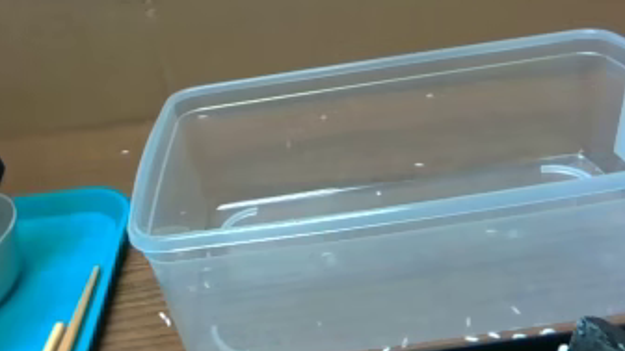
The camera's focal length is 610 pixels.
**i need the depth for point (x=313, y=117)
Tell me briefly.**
About 0.435m from the camera.

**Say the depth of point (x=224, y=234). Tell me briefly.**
Depth: 0.276m.

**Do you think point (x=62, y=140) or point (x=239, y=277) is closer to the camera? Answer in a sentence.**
The nearer one is point (x=239, y=277).

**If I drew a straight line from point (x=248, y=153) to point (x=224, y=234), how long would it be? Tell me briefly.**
Straight line: 0.175m.

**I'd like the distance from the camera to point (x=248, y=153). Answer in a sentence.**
That's 0.445m.

